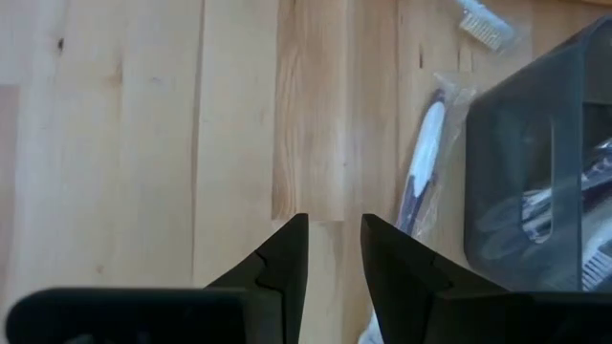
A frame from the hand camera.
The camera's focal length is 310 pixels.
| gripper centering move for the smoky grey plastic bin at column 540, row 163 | Right: 101 mm / up: 8 mm |
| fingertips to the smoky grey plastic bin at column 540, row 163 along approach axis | 43 mm |
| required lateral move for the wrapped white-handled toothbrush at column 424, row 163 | Right |
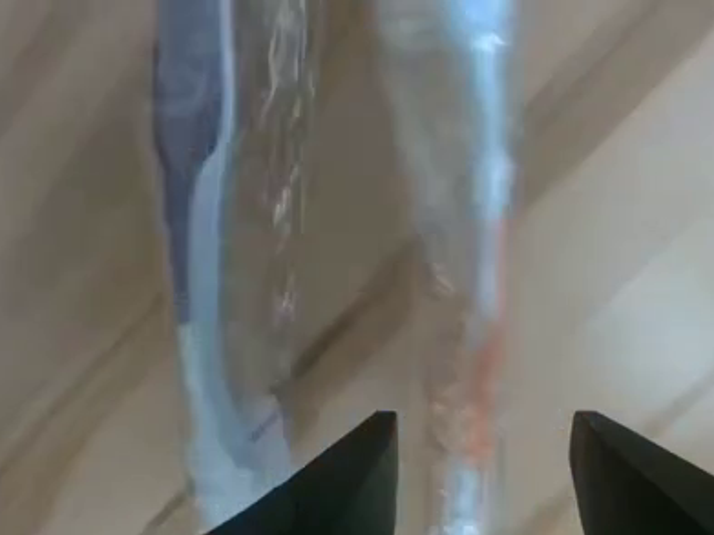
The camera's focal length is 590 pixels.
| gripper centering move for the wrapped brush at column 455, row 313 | Left: 7 mm / up: 19 mm |
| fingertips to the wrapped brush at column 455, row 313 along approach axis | 15 mm |
